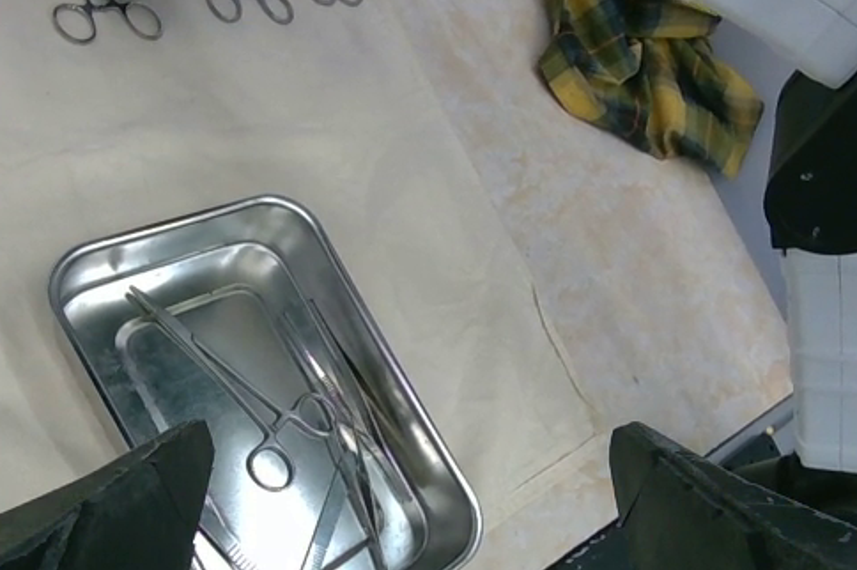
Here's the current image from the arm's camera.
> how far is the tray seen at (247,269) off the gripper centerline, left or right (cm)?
Roughly 10.2 cm left for the tray seen at (247,269).
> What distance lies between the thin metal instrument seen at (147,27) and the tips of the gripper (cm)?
The thin metal instrument seen at (147,27) is 41.6 cm away.
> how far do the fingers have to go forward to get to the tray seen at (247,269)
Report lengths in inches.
Still 9.0 in.
